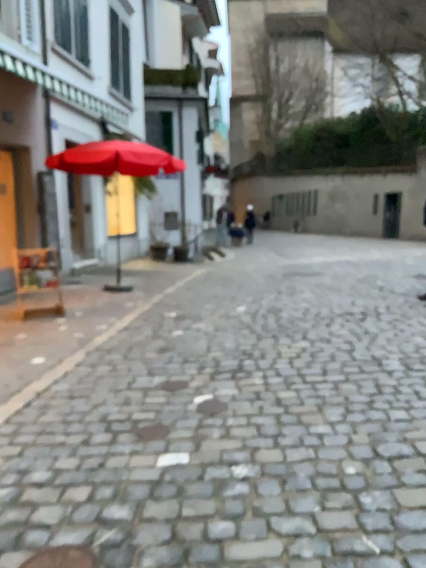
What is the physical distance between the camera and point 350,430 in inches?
103

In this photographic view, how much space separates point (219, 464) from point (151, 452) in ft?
1.25

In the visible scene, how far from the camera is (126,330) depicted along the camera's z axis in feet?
15.9

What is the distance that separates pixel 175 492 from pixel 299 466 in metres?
0.60

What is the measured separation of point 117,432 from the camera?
2734 millimetres

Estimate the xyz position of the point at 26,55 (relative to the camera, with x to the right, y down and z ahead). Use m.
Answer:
(-1.80, -2.15, 4.65)

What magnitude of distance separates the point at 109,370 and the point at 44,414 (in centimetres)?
80

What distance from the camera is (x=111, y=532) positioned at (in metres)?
1.89

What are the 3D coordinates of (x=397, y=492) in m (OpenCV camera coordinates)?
(0.78, 0.91, 2.03)

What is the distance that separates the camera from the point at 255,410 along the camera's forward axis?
2953mm

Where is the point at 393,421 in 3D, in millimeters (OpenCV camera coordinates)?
(1009, 803, 2684)

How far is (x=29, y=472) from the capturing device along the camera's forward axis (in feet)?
7.72

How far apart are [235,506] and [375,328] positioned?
9.78 ft

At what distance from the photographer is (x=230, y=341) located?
441 centimetres

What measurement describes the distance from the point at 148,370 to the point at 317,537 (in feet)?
7.07

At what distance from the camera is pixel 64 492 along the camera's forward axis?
2.17m

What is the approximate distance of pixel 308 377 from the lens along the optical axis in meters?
3.44
